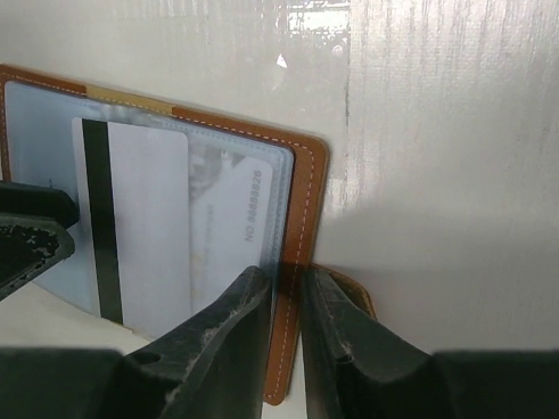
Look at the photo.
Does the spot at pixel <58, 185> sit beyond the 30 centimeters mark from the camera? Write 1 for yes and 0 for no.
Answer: 0
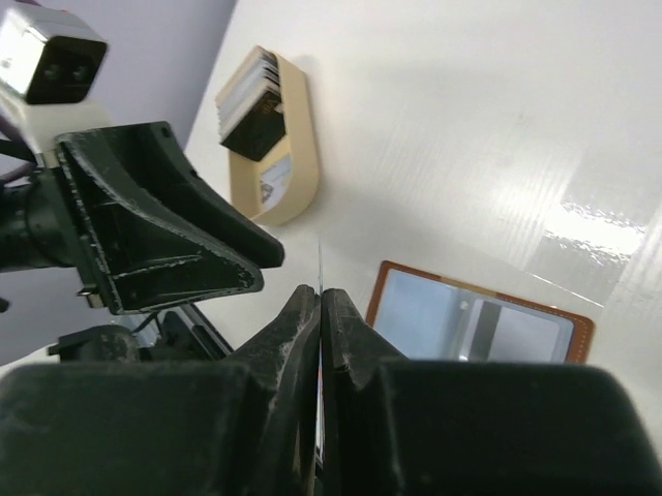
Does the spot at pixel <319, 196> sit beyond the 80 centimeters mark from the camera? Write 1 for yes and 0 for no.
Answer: 0
